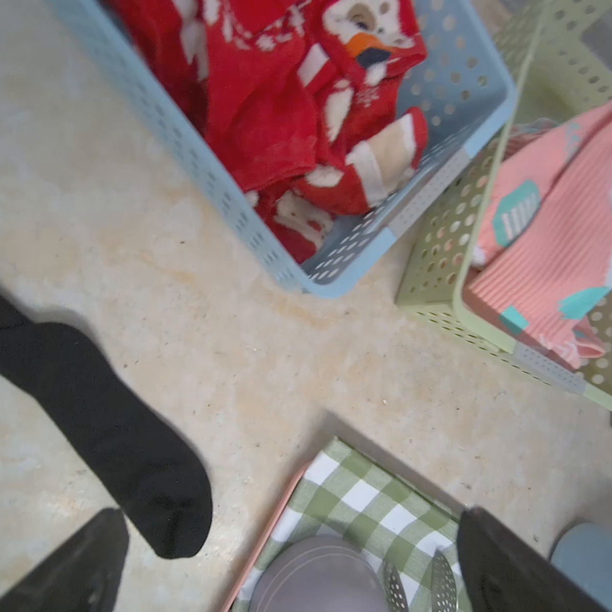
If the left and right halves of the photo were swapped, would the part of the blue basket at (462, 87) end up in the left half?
yes
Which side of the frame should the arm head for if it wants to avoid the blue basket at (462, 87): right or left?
left
